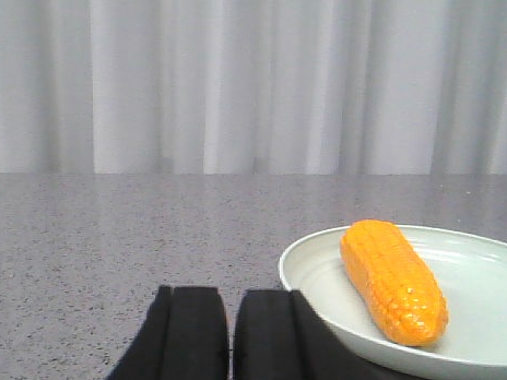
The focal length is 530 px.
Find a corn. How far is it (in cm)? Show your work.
Pixel: (393, 280)
Edge pixels: (364, 301), (426, 265)
Span in the image = sqrt((426 - 364)**2 + (301 - 265)**2) = 72 px
Real span ~ 4.4 cm
Distance = focal length * real span / span in the image = 530 * 4.4 / 72 = 32.4 cm
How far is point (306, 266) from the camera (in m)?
0.396
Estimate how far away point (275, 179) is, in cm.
71.1
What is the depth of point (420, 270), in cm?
32.6
